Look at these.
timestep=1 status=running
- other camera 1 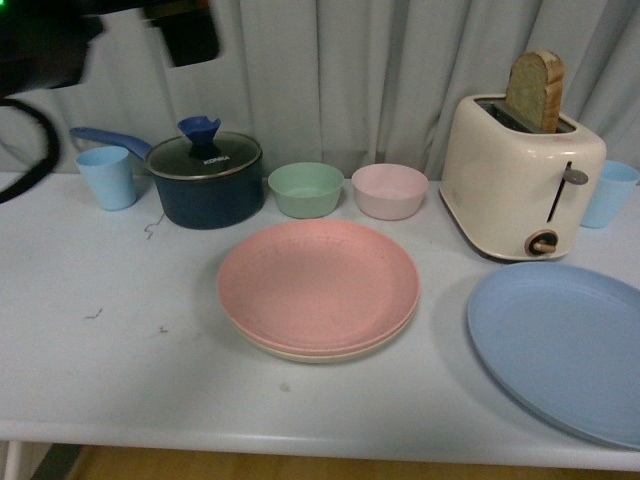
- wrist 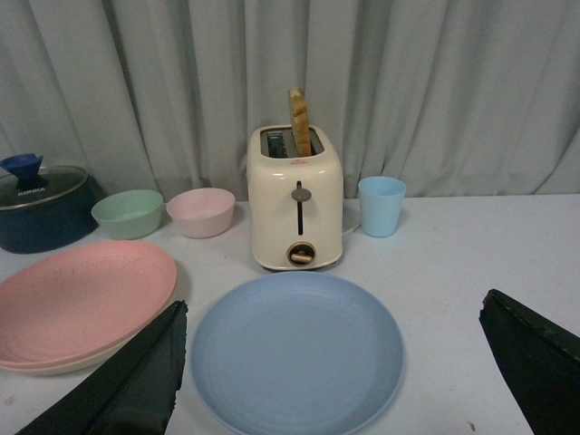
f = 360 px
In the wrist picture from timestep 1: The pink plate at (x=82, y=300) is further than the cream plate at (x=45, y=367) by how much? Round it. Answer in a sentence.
From the camera, the pink plate at (x=82, y=300) is more distant than the cream plate at (x=45, y=367) by 0.12 meters.
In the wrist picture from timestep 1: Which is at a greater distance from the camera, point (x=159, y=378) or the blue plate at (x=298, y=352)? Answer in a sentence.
Given point (x=159, y=378) and the blue plate at (x=298, y=352), the farther one from the lens is the blue plate at (x=298, y=352).
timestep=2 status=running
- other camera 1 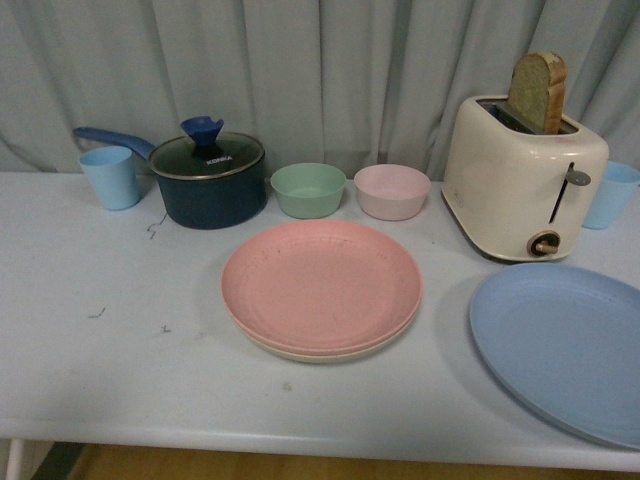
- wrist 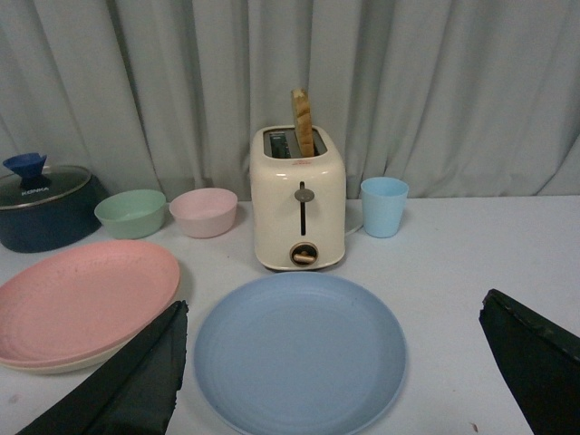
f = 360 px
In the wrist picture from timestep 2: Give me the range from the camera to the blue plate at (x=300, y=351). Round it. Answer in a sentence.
The depth of the blue plate at (x=300, y=351) is 0.40 meters.
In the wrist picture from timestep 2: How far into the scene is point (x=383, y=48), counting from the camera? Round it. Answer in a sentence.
Measured from the camera, point (x=383, y=48) is 0.56 meters away.
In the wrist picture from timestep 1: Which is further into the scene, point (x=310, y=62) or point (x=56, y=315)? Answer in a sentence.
Of point (x=310, y=62) and point (x=56, y=315), the one with the larger depth is point (x=310, y=62).
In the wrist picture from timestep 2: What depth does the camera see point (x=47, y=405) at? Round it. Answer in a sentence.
The estimated depth of point (x=47, y=405) from the camera is 0.35 meters.
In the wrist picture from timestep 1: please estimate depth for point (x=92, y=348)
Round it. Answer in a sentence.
Point (x=92, y=348) is at a depth of 0.36 meters.
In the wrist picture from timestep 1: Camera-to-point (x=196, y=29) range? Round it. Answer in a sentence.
Point (x=196, y=29) lies at roughly 0.53 meters from the camera.
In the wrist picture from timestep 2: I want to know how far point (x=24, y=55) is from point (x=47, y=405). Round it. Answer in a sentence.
Measured point to point, point (x=24, y=55) and point (x=47, y=405) are 0.51 meters apart.
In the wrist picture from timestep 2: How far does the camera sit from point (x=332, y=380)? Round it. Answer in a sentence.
Measured from the camera, point (x=332, y=380) is 0.36 meters away.
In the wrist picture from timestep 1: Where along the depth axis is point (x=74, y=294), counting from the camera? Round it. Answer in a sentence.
Point (x=74, y=294) lies at roughly 0.48 meters from the camera.
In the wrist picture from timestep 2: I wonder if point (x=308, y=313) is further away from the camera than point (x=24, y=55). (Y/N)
N
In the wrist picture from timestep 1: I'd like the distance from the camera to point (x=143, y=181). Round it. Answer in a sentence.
In camera coordinates, point (x=143, y=181) has a depth of 0.68 meters.
